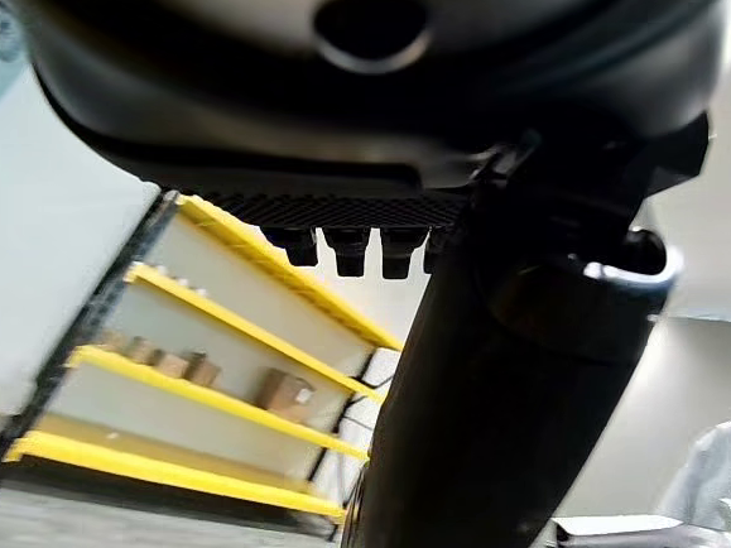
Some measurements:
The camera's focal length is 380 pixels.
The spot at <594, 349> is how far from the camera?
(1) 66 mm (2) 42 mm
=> 1
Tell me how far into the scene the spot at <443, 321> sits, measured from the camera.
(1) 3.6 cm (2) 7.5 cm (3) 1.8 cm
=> 2
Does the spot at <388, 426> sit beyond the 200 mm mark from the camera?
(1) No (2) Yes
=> 1
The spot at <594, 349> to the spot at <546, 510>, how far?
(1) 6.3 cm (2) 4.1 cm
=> 2
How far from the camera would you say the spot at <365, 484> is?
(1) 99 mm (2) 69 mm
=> 1
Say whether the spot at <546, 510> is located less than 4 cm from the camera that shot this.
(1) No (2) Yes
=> 1
